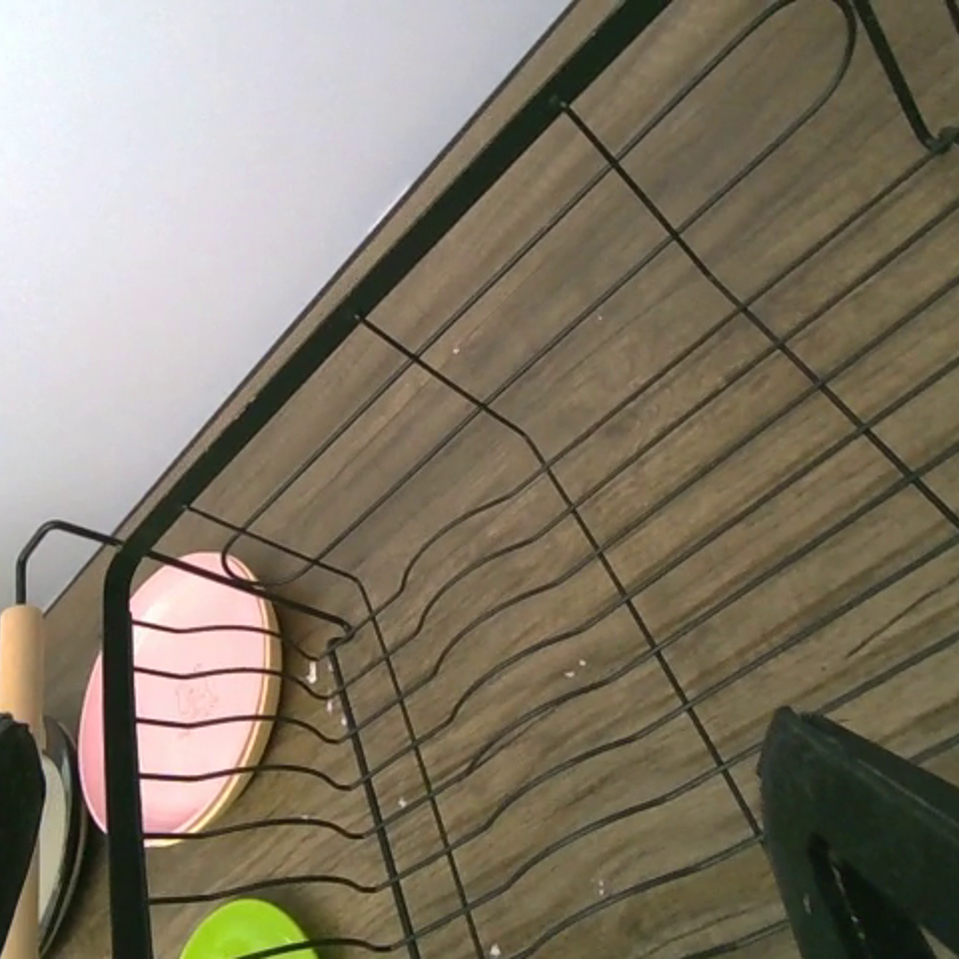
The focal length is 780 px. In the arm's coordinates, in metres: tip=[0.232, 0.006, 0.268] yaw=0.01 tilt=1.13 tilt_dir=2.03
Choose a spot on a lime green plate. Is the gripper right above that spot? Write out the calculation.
Lime green plate: at (244, 928)
Spot straight below the gripper: (916, 862)
Error right in the image: about -0.339 m
Error up in the image: about -0.023 m
Image right, in the arm's axes = (cos(yaw), sin(yaw)) = (cos(0.01), sin(0.01)) = (1.000, 0.010)
Image up, in the arm's axes = (-sin(yaw), cos(yaw)) = (-0.010, 1.000)
Move = error right * image right + error up * image up = -0.339 * (1.000, 0.010) + (-0.023) * (-0.010, 1.000) = (-0.339, -0.026) m
Goal = tip + move = (0.232, 0.006) + (-0.339, -0.026) = (-0.107, -0.020) m
Distance to move = sqrt((-0.339)^2 + (-0.026)^2) = 0.340 m
Lined up (within 0.02 m)? 0.340 >= 0.02, so no
